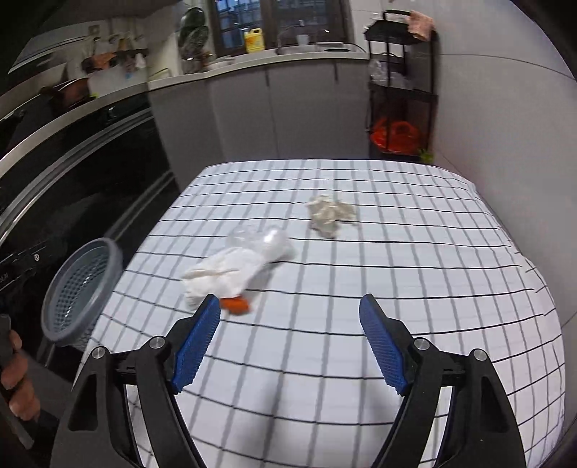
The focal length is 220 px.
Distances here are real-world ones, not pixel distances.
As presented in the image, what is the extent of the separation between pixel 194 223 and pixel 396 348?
39.8 cm

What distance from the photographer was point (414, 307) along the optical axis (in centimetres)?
21.9

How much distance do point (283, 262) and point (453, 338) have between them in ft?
0.773

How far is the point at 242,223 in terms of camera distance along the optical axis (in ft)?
1.210

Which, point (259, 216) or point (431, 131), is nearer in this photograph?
point (259, 216)

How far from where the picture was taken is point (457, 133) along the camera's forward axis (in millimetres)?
493

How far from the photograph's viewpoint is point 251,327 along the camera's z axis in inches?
9.05

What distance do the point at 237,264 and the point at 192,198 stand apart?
0.945 feet

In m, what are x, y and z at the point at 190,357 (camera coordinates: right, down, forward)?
(-0.038, 0.044, 0.072)

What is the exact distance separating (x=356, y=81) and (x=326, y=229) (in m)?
1.008

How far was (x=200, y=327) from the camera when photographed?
0.281 feet

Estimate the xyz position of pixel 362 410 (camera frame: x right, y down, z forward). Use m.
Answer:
(0.065, 0.149, 0.150)

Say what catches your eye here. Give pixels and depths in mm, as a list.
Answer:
- crumpled wad [330, 214]: 305 mm
- checked tabletop [397, 274]: 257 mm

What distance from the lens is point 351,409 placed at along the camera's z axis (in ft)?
0.504

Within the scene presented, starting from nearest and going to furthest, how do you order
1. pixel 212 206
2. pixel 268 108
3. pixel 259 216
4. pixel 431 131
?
pixel 259 216 → pixel 212 206 → pixel 431 131 → pixel 268 108

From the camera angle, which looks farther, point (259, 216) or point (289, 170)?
point (289, 170)

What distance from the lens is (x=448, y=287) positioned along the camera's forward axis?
0.747 feet

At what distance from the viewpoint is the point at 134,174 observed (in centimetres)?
62.0
